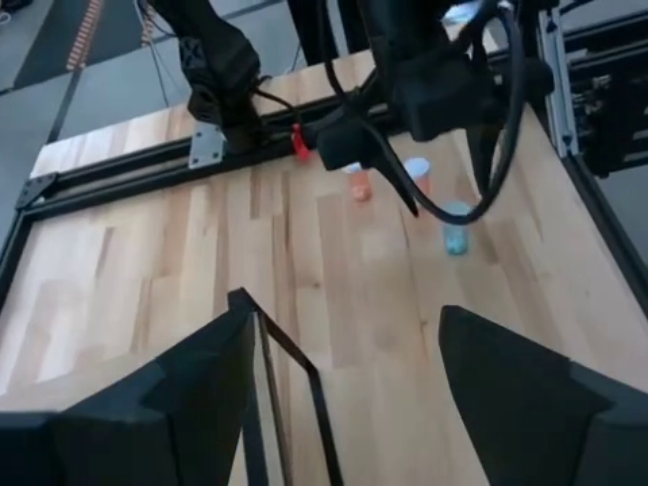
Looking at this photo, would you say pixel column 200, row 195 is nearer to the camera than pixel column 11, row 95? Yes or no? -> yes
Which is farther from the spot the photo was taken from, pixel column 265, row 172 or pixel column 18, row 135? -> pixel column 18, row 135
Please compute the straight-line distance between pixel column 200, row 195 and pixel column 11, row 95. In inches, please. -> 117.2 in
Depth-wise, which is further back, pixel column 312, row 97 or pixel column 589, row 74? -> pixel column 312, row 97
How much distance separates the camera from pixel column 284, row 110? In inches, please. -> 23.9 in
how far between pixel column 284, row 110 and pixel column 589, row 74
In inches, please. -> 14.9 in
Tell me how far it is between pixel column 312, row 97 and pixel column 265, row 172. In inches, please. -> 5.5 in
